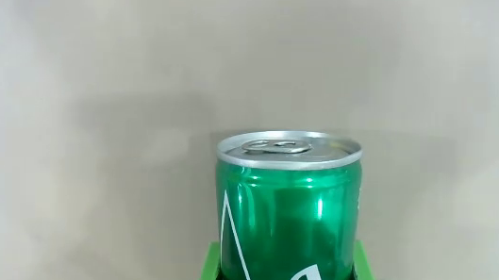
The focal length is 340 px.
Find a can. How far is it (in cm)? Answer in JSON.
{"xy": [287, 183], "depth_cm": 10.1}
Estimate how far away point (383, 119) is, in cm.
15.9
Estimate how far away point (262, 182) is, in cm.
10.2
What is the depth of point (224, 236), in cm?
11.5
